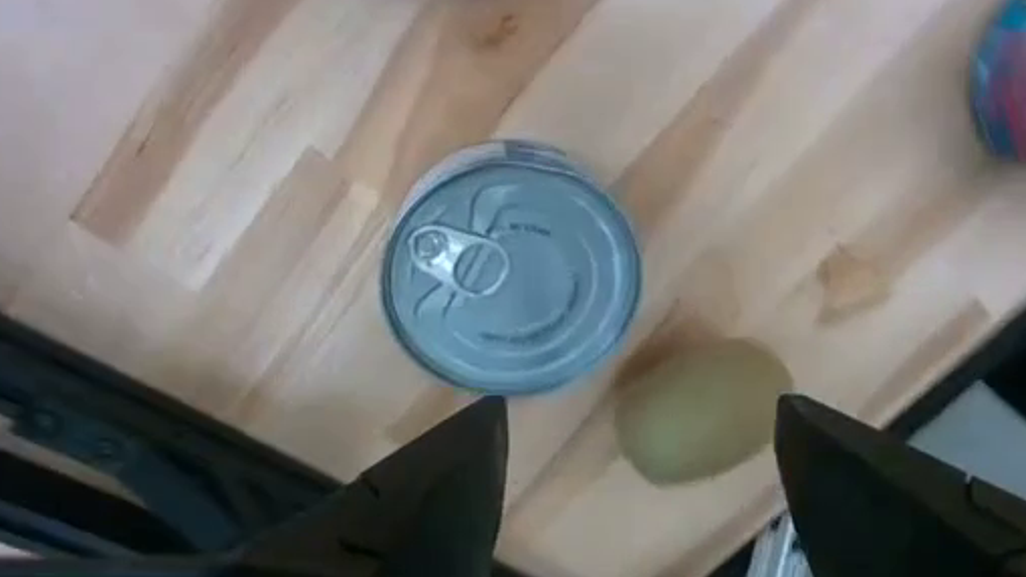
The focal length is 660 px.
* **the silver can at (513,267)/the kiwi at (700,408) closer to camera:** The silver can.
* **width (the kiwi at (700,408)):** 49 millimetres.
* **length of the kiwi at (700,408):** 74 millimetres.
